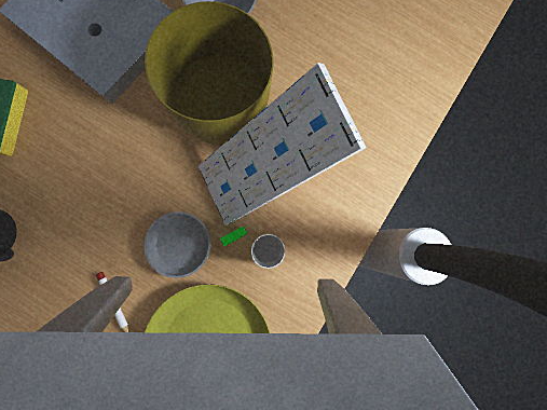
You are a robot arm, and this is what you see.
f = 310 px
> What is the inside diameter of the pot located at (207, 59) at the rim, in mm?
163
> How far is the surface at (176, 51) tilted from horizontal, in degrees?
87
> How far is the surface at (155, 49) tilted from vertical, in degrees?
0
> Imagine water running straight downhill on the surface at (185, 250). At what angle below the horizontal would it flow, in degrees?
0
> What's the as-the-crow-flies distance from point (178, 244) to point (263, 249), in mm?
135
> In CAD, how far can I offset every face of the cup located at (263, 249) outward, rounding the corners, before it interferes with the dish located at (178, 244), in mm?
64
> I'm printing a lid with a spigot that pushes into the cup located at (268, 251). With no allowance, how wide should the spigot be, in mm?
45
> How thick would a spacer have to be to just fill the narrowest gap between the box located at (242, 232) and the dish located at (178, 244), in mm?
18
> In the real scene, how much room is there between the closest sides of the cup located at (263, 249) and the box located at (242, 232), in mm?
15
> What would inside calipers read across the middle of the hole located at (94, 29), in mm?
22
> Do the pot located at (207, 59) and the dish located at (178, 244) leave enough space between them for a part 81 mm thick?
yep
